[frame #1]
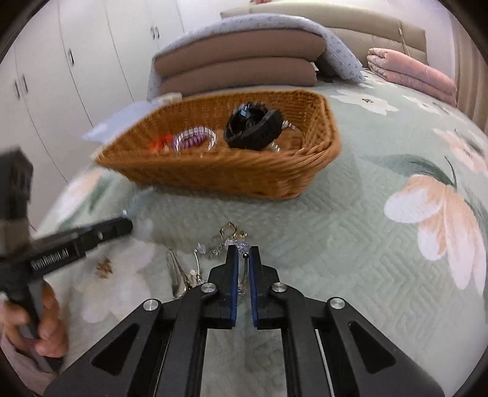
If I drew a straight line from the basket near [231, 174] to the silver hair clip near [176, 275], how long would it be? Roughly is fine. 9 centimeters.
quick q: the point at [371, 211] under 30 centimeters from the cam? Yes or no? Yes.
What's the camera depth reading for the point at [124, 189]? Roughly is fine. 24 centimeters.
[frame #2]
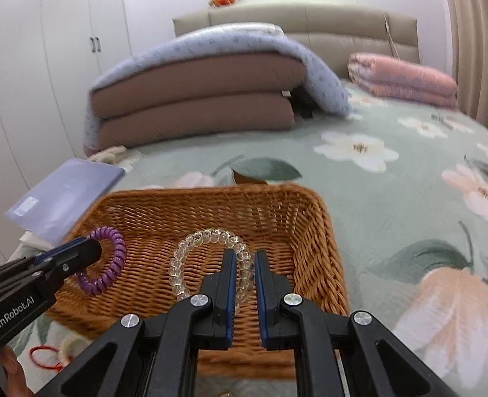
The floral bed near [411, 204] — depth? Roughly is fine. 28 centimeters.
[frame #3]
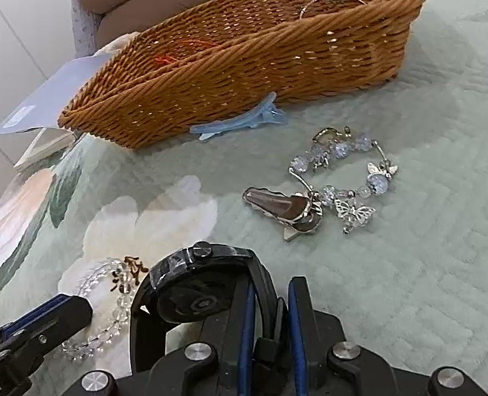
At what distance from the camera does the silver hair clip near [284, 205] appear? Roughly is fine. 17 centimeters.
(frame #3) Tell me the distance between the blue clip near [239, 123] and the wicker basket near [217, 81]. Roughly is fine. 3 centimeters.
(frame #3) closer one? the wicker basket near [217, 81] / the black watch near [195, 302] The black watch.
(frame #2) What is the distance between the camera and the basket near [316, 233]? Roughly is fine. 19 centimeters.
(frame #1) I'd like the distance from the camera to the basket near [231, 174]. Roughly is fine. 14 centimeters.
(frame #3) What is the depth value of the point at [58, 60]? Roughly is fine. 131 centimeters.
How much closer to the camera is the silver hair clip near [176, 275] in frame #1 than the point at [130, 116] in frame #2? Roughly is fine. 44 centimeters.
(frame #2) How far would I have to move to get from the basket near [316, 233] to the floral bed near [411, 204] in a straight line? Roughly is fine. 21 centimeters.
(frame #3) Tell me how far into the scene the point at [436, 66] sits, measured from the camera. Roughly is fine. 19 centimeters.
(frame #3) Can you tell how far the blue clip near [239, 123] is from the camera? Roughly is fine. 23 centimeters.
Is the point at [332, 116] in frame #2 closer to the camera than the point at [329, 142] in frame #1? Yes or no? No.
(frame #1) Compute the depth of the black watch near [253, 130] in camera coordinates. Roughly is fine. 16 centimeters.
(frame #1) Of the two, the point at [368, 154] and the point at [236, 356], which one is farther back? The point at [368, 154].
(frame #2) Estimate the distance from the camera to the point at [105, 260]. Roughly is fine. 24 centimeters.
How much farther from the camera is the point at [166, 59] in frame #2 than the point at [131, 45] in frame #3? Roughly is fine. 15 centimeters.
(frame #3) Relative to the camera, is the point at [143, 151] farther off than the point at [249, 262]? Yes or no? Yes.
